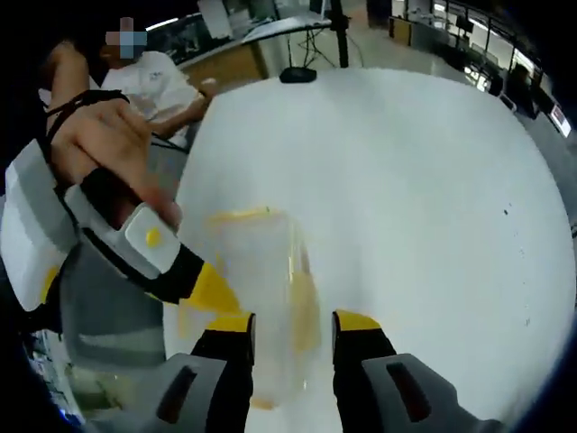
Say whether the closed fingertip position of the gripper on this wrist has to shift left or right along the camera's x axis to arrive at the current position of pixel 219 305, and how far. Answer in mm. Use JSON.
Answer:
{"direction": "left", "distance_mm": 59}

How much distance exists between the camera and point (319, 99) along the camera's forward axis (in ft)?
1.128

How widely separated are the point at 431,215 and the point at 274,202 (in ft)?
0.715

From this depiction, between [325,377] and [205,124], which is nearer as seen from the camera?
[325,377]

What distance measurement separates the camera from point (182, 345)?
0.666 ft

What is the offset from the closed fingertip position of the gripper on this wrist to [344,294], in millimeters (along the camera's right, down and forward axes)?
(48, 25, 68)

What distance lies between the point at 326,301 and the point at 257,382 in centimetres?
13.7

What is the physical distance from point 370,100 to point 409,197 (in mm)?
245

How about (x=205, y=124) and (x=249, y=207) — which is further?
(x=205, y=124)

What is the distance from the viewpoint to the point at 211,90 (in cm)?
74.9

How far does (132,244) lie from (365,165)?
27.8cm

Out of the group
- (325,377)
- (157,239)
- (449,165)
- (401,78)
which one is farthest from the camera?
(401,78)

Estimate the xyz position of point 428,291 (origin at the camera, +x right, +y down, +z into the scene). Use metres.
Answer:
(0.162, 0.082, 0.172)

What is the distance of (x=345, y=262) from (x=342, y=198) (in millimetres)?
83

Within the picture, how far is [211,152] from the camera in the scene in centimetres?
33.7

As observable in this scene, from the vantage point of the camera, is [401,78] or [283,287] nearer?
[283,287]

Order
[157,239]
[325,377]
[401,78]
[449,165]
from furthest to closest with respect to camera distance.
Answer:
[401,78] > [449,165] > [325,377] > [157,239]

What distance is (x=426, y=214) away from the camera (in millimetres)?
209

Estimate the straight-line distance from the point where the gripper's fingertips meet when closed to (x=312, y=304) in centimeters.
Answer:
8.0

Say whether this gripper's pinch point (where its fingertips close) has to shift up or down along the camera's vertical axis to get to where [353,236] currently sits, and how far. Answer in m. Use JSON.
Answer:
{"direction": "up", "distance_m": 0.038}

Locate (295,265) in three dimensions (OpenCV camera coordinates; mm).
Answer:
(5, 51, 220)

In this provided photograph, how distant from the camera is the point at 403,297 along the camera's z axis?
0.178 m

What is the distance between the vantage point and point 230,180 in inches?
11.50

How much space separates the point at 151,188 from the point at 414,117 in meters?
0.425

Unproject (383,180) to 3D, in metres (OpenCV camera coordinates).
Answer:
(0.128, -0.058, 0.240)

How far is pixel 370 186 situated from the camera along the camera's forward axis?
241 mm

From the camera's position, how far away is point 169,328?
0.217m
